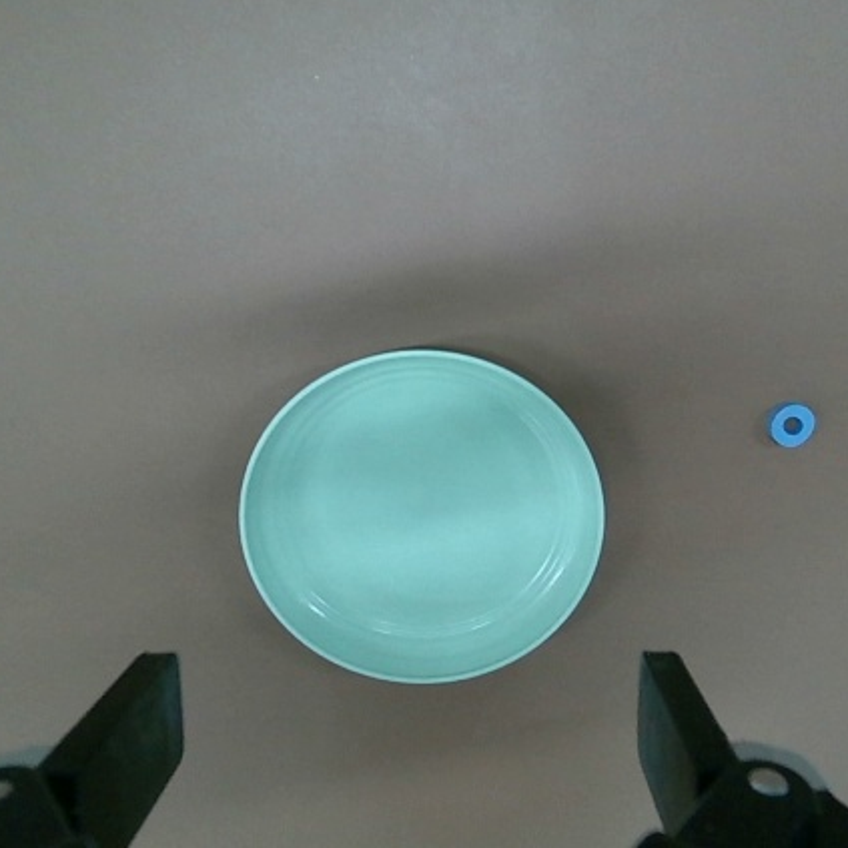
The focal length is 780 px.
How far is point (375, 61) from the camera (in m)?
0.386
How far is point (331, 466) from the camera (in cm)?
43.2
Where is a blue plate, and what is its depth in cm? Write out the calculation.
Position in the image: (421, 492)
Edges: (241, 517), (602, 517)
Apparent size = 602 - 241 = 361 px
Physical size ≈ 19.6 cm
Distance from the camera = focal length · physical size / apparent size = 780 · 19.6 / 361 = 42.3 cm
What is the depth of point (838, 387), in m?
0.436
